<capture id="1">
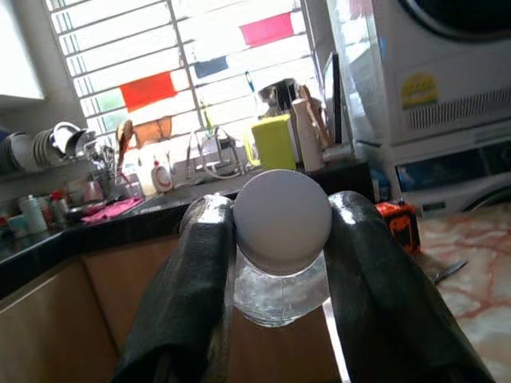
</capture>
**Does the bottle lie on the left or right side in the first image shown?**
Left

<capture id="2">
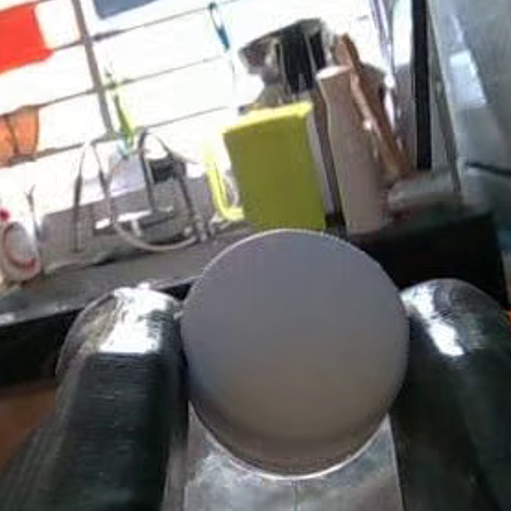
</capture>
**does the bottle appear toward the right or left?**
Left

